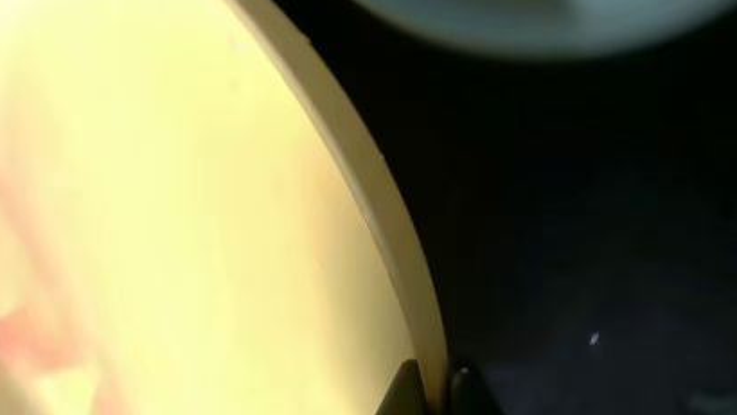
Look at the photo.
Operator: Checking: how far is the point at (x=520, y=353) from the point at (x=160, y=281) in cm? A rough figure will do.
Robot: 10cm
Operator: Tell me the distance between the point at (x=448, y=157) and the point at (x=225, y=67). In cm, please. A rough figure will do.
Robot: 7cm
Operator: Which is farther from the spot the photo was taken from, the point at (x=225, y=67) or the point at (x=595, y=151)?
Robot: The point at (x=595, y=151)
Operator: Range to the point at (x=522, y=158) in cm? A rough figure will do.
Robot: 16cm
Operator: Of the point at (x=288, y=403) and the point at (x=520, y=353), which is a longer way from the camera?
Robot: The point at (x=520, y=353)
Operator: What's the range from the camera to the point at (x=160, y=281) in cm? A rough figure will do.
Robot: 14cm
